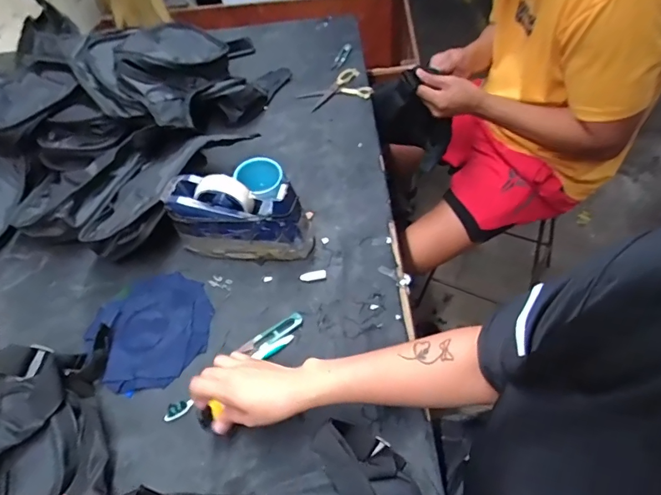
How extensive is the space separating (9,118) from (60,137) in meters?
0.08

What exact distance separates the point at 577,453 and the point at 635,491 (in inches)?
1.14

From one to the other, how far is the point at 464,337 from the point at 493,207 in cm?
56.3

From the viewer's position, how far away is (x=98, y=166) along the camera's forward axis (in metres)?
0.76

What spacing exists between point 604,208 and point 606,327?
1.72 m

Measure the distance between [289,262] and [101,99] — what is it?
46.7 centimetres

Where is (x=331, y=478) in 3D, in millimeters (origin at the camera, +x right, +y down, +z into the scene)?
(1, 209, 388)

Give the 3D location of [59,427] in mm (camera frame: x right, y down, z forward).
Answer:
(-313, 208, 496)

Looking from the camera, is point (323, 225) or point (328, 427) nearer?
point (328, 427)

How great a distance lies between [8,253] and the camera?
72.6 cm

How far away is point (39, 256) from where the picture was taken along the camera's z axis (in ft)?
2.36

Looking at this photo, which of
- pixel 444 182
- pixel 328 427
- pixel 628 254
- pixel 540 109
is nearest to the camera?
pixel 628 254

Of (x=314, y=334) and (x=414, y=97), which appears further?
(x=414, y=97)

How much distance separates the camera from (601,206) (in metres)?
1.68

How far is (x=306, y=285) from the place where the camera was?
63.0 centimetres

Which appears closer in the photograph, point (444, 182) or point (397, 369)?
point (397, 369)

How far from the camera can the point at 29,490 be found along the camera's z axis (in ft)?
1.50

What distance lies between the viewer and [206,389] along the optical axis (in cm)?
45.9

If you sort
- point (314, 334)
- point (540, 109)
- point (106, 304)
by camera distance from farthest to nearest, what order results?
point (540, 109) → point (106, 304) → point (314, 334)

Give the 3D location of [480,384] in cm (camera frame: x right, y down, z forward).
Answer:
(14.6, 13.3, 41.7)

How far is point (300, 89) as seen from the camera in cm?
97.4

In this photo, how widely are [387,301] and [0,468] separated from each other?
1.594 ft

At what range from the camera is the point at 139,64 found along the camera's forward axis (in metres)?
0.76
